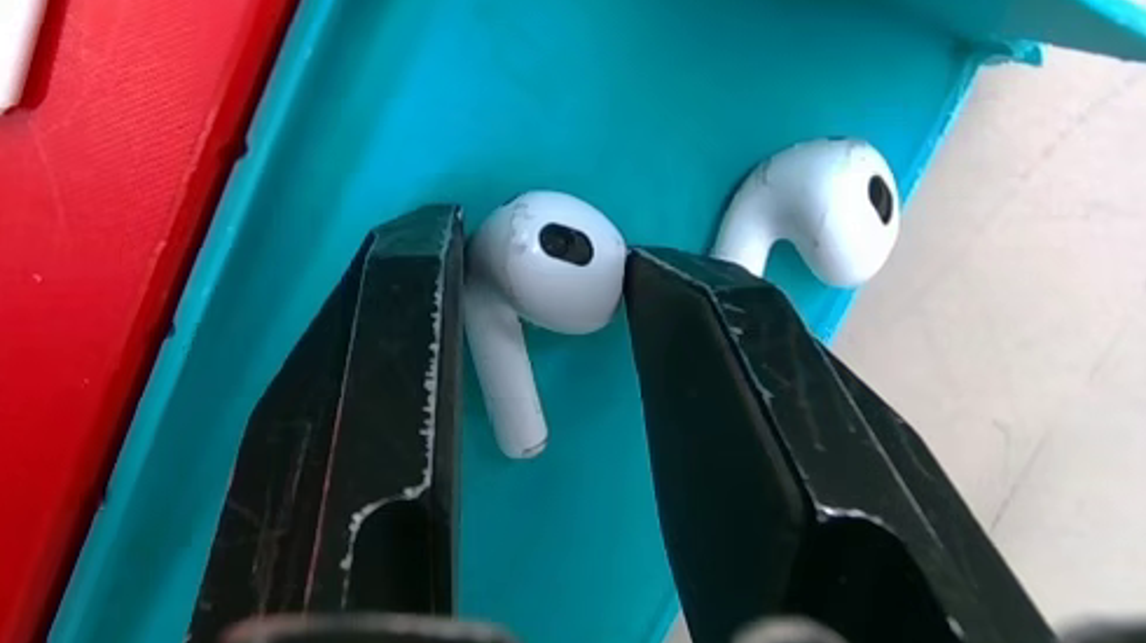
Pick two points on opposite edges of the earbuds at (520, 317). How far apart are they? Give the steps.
Actual size ≈ 2.3 cm
Endpoints: (484, 387), (582, 201)
Size in the image = √((582 - 484)² + (387 - 201)²) = 210 px
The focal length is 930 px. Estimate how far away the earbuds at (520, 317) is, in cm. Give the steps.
Distance from the camera = focal length · actual size / size in the image = 930 · 2.3 / 210 = 10.2 cm
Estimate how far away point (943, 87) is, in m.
0.109
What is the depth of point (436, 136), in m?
0.103
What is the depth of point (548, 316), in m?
0.096
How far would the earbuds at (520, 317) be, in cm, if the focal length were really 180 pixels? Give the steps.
Distance from the camera = focal length · actual size / size in the image = 180 · 2.3 / 210 = 2.0 cm
